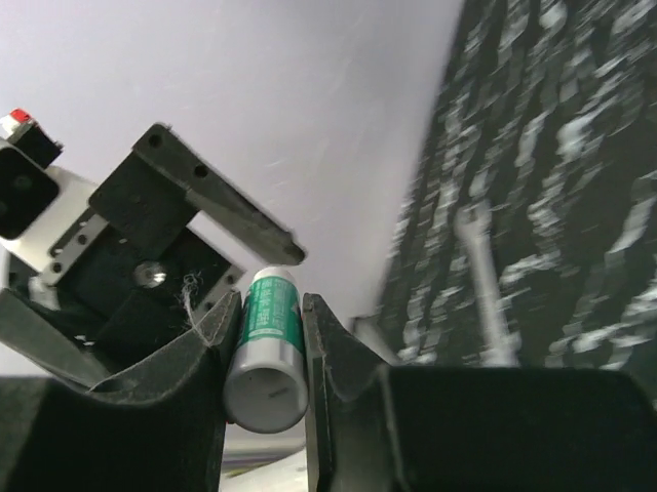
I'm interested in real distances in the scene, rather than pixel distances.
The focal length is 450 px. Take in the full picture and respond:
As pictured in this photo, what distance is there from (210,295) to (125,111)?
1.393 feet

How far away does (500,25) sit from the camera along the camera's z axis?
555mm

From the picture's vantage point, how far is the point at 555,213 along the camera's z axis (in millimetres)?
452

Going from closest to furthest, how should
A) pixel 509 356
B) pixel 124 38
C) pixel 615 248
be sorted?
pixel 615 248
pixel 509 356
pixel 124 38

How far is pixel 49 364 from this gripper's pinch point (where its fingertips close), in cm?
12.6

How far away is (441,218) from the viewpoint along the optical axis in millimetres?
616

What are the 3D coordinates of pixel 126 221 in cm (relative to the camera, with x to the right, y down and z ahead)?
(-11.1, -1.3, 23.6)

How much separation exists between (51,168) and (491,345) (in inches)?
17.83

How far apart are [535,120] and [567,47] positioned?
0.240 ft

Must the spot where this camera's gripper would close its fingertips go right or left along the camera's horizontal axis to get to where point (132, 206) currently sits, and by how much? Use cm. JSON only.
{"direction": "left", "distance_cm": 8.8}

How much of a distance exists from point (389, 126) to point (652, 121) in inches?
14.77

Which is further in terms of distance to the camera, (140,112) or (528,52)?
(140,112)

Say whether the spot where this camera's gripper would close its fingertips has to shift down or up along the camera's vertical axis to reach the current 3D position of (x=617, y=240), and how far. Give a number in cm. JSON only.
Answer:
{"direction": "up", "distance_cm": 2.4}

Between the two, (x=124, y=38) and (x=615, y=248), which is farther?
(x=124, y=38)

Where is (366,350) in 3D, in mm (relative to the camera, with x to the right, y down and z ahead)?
(8, 22, 93)

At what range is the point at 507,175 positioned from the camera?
516 mm

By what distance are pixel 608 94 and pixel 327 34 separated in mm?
365

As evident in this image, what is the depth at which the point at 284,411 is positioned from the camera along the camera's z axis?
104mm

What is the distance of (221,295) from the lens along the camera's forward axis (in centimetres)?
26.2

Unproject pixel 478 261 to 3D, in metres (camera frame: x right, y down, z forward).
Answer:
(0.176, 0.019, 0.540)

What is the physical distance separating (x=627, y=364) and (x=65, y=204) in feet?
1.399

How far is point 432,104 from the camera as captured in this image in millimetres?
669

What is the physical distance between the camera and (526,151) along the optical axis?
0.495 metres

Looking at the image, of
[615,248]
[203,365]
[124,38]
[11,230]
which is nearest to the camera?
[203,365]

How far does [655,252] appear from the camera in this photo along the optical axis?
0.364 m

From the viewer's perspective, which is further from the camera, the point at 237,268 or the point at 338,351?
the point at 237,268

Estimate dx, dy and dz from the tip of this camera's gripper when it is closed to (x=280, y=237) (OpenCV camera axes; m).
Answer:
(-0.003, -0.023, 0.050)
